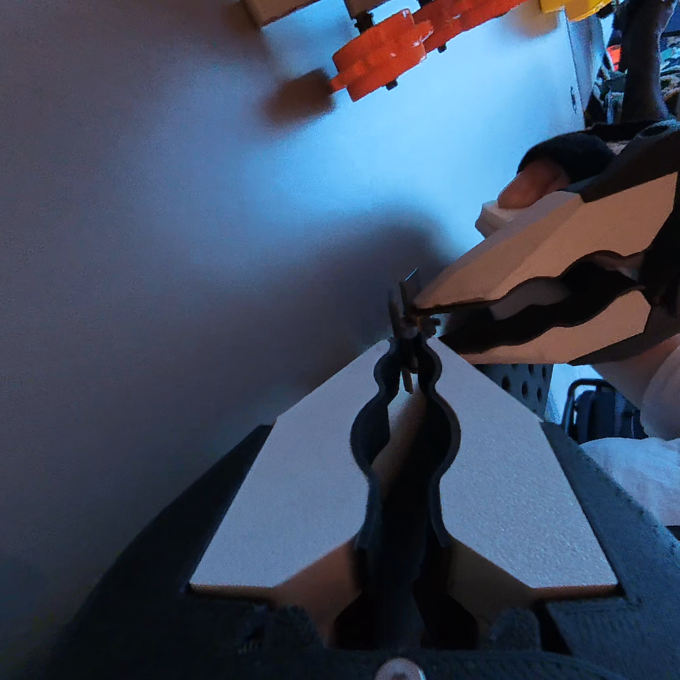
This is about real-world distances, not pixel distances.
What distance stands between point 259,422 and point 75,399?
0.044 m

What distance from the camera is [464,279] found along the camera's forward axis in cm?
14.4

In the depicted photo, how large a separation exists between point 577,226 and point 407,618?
0.142m

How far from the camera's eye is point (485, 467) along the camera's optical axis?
3.10 inches

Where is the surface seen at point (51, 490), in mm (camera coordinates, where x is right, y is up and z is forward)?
(-52, -29, 90)

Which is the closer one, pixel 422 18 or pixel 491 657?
pixel 491 657

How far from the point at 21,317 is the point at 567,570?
10.4 cm

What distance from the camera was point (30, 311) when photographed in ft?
0.306

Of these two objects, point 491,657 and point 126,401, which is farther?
point 126,401

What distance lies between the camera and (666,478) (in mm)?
274

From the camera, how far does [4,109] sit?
96 mm

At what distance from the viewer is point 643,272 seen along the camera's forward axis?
172mm

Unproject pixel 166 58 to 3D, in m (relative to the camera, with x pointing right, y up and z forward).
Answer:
(-0.040, 0.068, 0.124)

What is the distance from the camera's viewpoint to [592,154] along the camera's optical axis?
15.3 cm

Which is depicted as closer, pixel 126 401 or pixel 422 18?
pixel 126 401

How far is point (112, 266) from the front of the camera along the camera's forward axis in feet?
0.346

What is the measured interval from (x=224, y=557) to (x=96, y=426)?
4.4 cm

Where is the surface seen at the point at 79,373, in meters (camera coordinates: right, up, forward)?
(-0.050, -0.008, 0.097)

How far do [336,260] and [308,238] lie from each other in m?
0.015

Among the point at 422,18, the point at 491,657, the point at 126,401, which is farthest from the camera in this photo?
the point at 422,18

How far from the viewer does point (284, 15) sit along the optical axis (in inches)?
5.94

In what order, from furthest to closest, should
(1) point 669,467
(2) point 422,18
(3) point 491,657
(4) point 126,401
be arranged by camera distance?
1. (1) point 669,467
2. (2) point 422,18
3. (4) point 126,401
4. (3) point 491,657

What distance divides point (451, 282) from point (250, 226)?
6.4 cm
